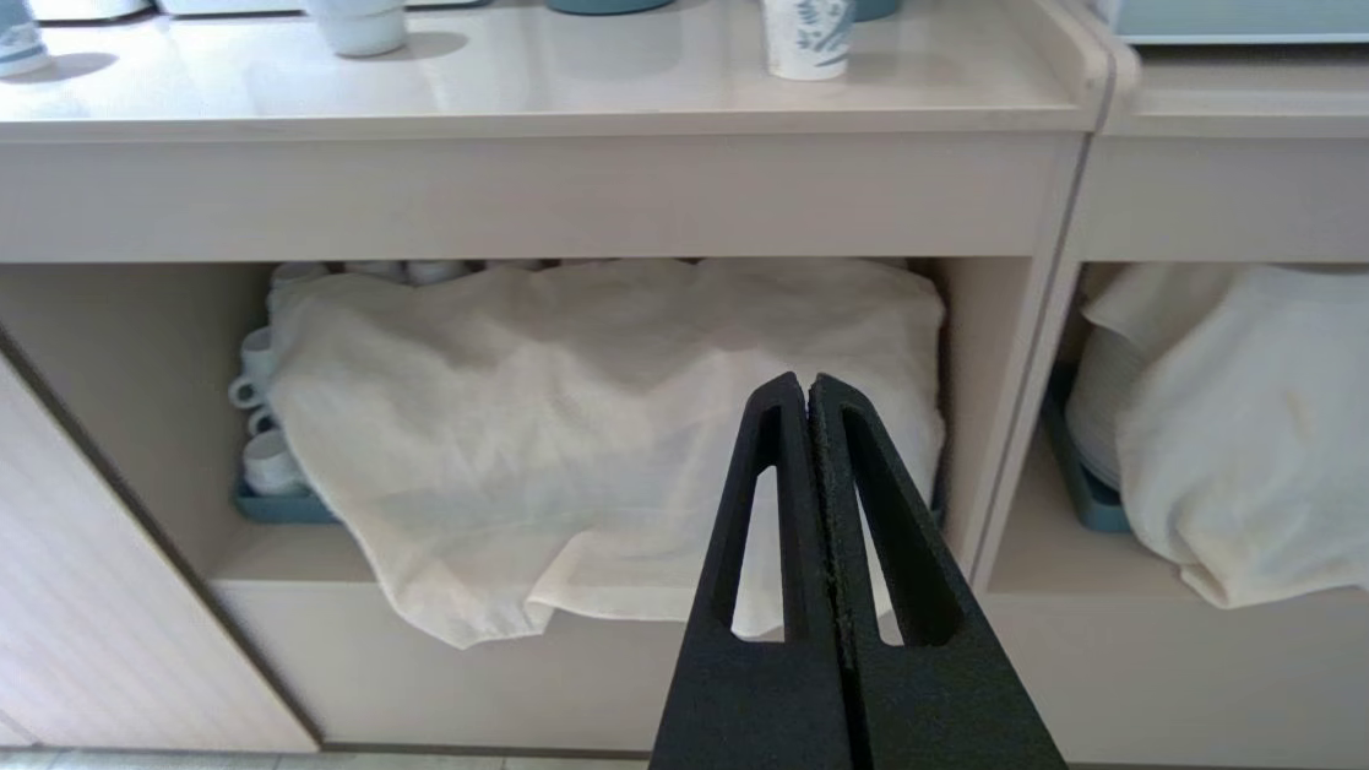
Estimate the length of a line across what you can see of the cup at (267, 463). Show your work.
Real size ≈ 7.2 cm
Edges: (254, 437), (283, 495)
Apparent size = √((283 − 254)² + (495 − 437)²) = 65 px
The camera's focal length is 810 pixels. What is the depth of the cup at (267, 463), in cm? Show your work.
Distance from the camera = focal length × real size ÷ apparent size = 810 × 7.2 ÷ 65 = 89.7 cm
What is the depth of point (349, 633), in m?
0.905
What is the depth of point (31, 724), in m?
1.061
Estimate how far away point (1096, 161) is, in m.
0.508
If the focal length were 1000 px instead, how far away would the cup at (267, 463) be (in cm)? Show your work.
Distance from the camera = focal length × real size ÷ apparent size = 1000 × 7.2 ÷ 65 = 110.8 cm
